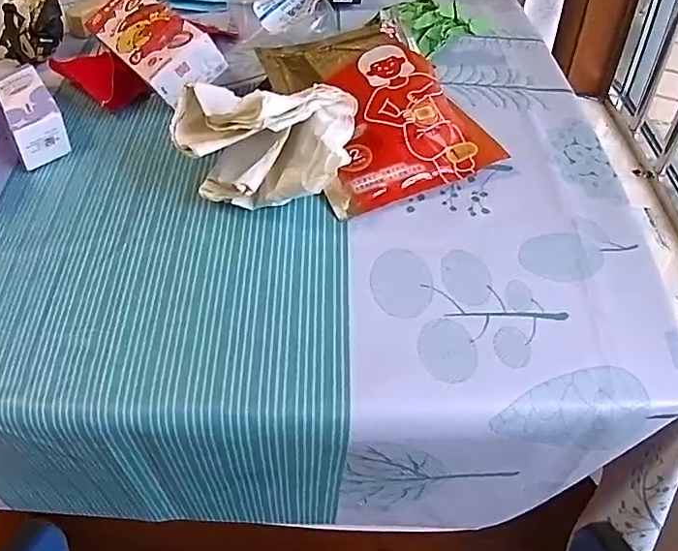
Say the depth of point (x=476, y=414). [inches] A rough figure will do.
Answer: It's 10 in away.
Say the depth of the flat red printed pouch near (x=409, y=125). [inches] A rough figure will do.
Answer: It's 14 in away.
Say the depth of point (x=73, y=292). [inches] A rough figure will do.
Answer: It's 12 in away.
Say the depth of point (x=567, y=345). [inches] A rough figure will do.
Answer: It's 11 in away.
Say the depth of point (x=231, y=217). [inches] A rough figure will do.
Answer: It's 13 in away.
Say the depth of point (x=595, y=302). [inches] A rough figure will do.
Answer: It's 12 in away.
